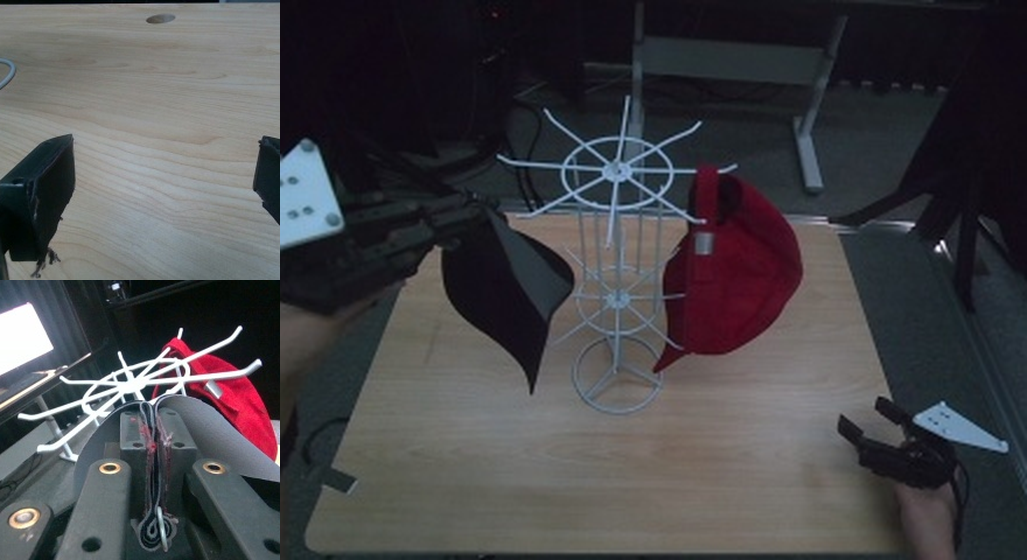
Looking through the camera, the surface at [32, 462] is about 2.2 m away.
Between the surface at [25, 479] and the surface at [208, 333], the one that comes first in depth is the surface at [208, 333].
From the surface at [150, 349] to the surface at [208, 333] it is 0.4 m.
